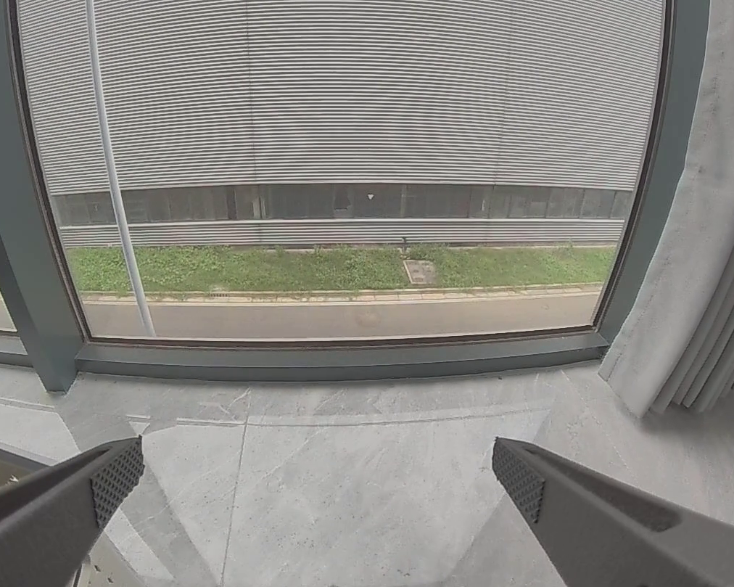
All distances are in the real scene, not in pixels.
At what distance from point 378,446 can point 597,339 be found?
703 mm

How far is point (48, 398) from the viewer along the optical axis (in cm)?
71.9

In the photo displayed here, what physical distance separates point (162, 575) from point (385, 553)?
0.360 m

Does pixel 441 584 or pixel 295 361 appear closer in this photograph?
pixel 441 584

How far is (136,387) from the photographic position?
809 mm

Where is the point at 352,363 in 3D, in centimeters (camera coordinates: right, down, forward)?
(-3.2, 16.8, 90.2)

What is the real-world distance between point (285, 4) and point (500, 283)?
78.0cm

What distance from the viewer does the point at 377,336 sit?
96.7cm

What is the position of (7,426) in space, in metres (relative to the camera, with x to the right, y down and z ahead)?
(-0.814, 0.340, 0.622)

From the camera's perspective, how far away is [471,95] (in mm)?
683

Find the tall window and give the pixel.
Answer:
[336, 60]

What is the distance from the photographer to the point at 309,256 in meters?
0.821

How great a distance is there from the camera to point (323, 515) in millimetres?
619

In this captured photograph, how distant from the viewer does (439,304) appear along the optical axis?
94.2cm

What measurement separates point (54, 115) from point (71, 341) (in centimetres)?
55.0

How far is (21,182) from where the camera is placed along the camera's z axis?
55.7 cm

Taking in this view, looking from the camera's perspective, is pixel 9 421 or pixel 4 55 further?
pixel 9 421

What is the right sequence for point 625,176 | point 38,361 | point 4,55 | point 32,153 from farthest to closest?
1. point 625,176
2. point 38,361
3. point 32,153
4. point 4,55
